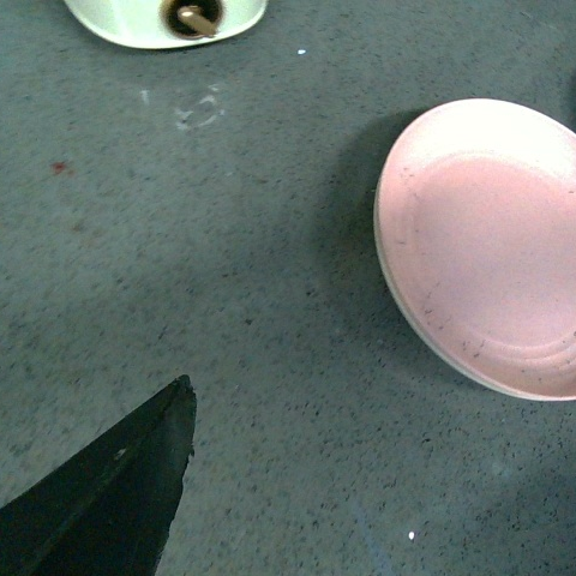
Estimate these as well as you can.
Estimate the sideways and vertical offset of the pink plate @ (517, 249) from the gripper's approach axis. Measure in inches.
4.5 right, then 2.9 down

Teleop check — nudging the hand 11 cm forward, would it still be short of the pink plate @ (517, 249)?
yes

